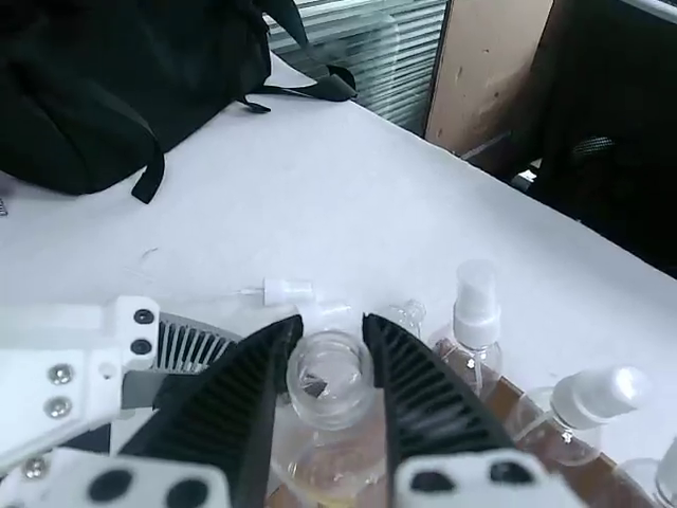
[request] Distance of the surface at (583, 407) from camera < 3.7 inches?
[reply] No.
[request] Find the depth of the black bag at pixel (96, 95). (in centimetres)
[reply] 43.6 centimetres.
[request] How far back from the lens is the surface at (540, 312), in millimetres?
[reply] 397 millimetres.
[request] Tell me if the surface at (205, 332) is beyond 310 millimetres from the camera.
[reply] No.
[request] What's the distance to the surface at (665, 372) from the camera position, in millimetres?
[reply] 362 millimetres.
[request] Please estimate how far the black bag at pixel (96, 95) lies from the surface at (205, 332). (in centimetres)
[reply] 35.8 centimetres.
